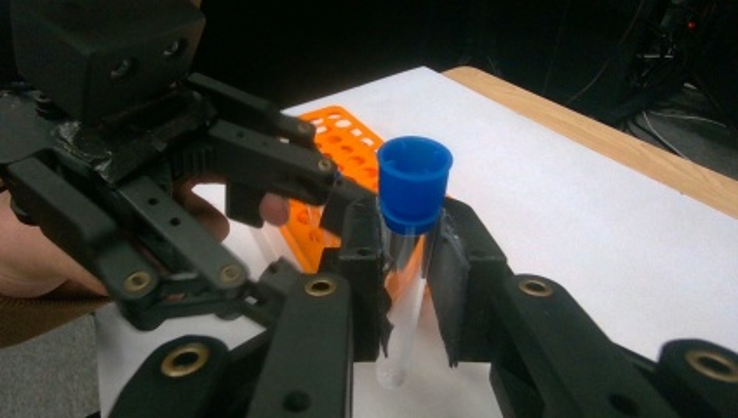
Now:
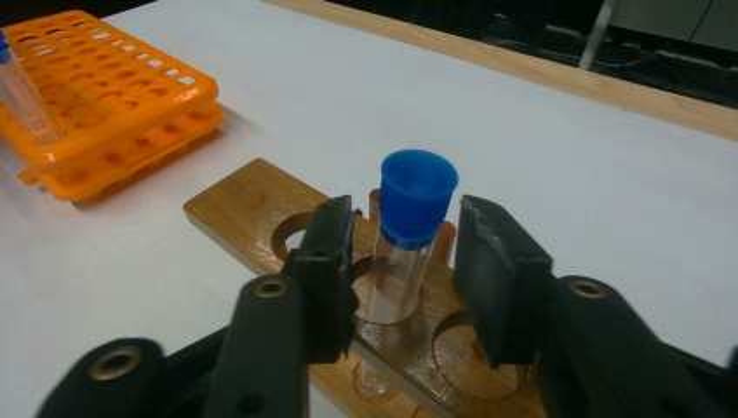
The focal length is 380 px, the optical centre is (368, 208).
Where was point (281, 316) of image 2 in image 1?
on the gripper
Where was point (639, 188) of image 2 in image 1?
out of view
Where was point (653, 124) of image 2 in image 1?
out of view
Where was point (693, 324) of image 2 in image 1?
out of view
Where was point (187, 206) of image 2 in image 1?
out of view
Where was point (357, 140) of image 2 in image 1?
[621, 316]
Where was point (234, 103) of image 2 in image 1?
hidden
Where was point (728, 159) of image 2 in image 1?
out of view
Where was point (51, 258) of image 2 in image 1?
hidden
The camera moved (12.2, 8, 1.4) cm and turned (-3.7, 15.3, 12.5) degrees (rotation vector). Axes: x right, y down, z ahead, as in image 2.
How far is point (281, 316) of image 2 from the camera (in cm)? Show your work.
In image 1: it moves with the camera, so can't triangulate
Depth by eye ≈ 6.2 cm
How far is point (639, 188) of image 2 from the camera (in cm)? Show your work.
In image 1: out of view, so can't triangulate
Depth by eye ≈ 25.2 cm
